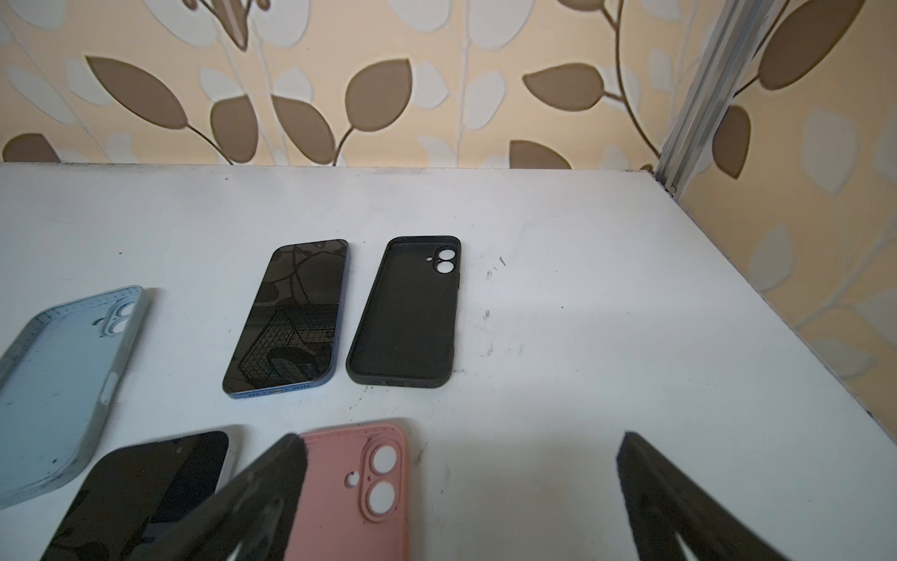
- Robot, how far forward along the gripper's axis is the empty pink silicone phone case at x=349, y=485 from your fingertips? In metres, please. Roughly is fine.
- 0.04 m in the pointing direction.
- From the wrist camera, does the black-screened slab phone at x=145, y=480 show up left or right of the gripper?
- Hmm, left.
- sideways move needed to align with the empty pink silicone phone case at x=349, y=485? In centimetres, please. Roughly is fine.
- Should be 6 cm to the left.
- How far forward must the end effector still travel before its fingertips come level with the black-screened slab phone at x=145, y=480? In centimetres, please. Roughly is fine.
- Roughly 4 cm ahead of the tips.
